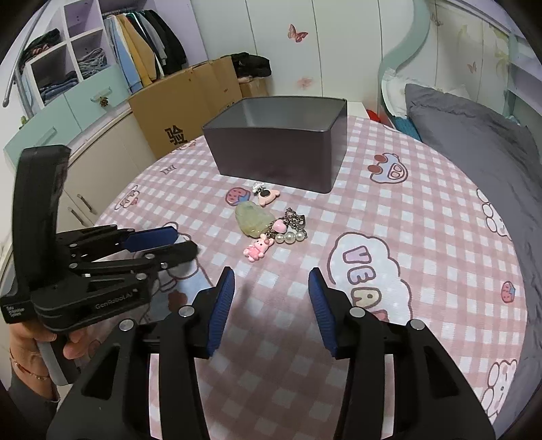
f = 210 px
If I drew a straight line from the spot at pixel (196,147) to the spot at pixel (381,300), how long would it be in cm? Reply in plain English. About 34 cm.
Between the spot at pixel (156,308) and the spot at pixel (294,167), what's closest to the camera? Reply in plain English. The spot at pixel (156,308) is nearer.
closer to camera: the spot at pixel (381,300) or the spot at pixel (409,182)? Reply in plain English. Looks like the spot at pixel (381,300).
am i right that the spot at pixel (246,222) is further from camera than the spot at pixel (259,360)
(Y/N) Y
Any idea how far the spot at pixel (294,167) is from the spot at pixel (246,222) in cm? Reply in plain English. Close to 7 cm.
